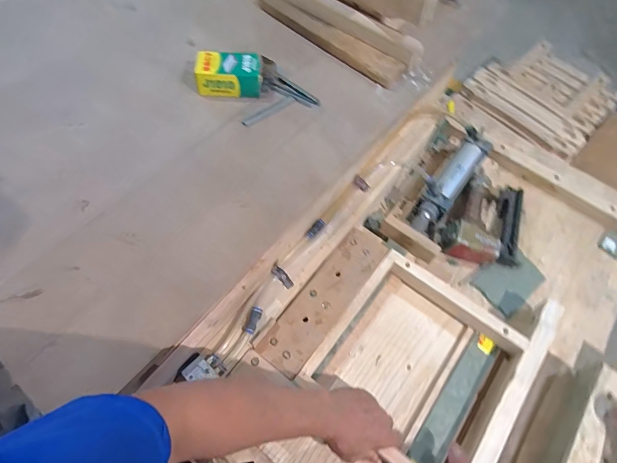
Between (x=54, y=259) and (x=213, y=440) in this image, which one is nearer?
(x=213, y=440)

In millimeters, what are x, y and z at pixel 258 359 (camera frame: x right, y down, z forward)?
(-77, 198, 570)

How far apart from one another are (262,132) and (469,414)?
59.8 centimetres

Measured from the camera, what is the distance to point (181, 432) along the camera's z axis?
0.34 m

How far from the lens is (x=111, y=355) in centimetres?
50.0

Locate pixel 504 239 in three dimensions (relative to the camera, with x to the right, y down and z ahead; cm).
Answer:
(40.0, 1.7, 75.5)

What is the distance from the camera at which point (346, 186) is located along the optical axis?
70.1 centimetres

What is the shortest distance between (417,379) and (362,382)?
0.09m

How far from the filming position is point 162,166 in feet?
2.07

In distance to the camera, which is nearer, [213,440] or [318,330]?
[213,440]

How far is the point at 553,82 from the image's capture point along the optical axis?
183.6cm

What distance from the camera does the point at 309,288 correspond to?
25.06 inches

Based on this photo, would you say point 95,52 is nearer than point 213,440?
No

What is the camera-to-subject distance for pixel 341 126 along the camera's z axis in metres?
0.71

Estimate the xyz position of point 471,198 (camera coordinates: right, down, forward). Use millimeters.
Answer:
(343, -69, 773)

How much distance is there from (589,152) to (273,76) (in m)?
1.92

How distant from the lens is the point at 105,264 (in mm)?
555

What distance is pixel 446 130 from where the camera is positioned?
886mm

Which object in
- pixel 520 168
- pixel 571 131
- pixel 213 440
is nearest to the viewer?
pixel 213 440

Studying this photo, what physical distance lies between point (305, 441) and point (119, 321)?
337 mm

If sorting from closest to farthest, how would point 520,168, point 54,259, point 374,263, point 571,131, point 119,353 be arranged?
point 119,353 < point 54,259 < point 374,263 < point 520,168 < point 571,131

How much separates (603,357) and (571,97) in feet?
5.20

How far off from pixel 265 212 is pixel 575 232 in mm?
660
